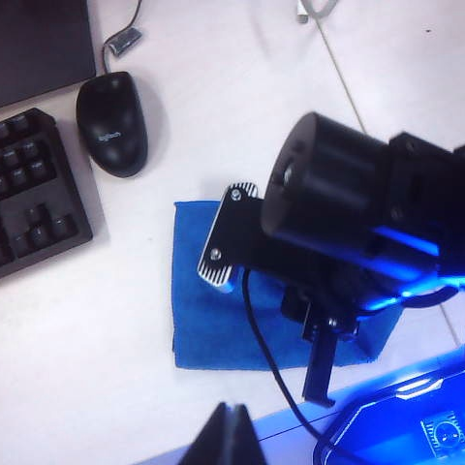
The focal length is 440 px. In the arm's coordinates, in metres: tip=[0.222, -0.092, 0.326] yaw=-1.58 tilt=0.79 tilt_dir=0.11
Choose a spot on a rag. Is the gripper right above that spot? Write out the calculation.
Rag: at (208, 321)
Going straight down, the gripper lands at: (301, 372)
Error right in the image ~ -0.081 m
Error up in the image ~ 0.041 m
Image right, in the arm's axes = (cos(yaw), sin(yaw)) = (cos(-1.58), sin(-1.58)) = (-0.009, -1.000)
Image up, in the arm's axes = (-sin(yaw), cos(yaw)) = (1.000, -0.009)
Move = error right * image right + error up * image up = -0.081 * (-0.009, -1.000) + 0.041 * (1.000, -0.009) = (0.042, 0.081) m
Target = tip + move = (0.222, -0.092) + (0.042, 0.081) = (0.264, -0.011) m
Length of the move = sqrt(0.042**2 + 0.081**2) = 0.091 m
Lined up (within 0.02 m)? 0.091 >= 0.02, so no
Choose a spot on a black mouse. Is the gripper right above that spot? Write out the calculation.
Black mouse: at (112, 120)
Going straight down, the gripper lands at: (301, 372)
Error right in the image ~ -0.176 m
Error up in the image ~ 0.221 m
Image right, in the arm's axes = (cos(yaw), sin(yaw)) = (cos(-1.58), sin(-1.58)) = (-0.009, -1.000)
Image up, in the arm's axes = (-sin(yaw), cos(yaw)) = (1.000, -0.009)
Move = error right * image right + error up * image up = -0.176 * (-0.009, -1.000) + 0.221 * (1.000, -0.009) = (0.223, 0.174) m
Target = tip + move = (0.222, -0.092) + (0.223, 0.174) = (0.445, 0.082) m
Length of the move = sqrt(0.223**2 + 0.174**2) = 0.283 m
Lined up (within 0.02 m)? 0.283 >= 0.02, so no
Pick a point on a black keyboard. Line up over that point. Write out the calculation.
Black keyboard: at (4, 193)
Going straight down, the gripper lands at: (301, 372)
Error right in the image ~ -0.271 m
Error up in the image ~ 0.151 m
Image right, in the arm's axes = (cos(yaw), sin(yaw)) = (cos(-1.58), sin(-1.58)) = (-0.009, -1.000)
Image up, in the arm's axes = (-sin(yaw), cos(yaw)) = (1.000, -0.009)
Move = error right * image right + error up * image up = -0.271 * (-0.009, -1.000) + 0.151 * (1.000, -0.009) = (0.153, 0.270) m
Target = tip + move = (0.222, -0.092) + (0.153, 0.270) = (0.375, 0.178) m
Length of the move = sqrt(0.153**2 + 0.270**2) = 0.310 m
Lined up already (within 0.02 m)? 0.310 >= 0.02, so no
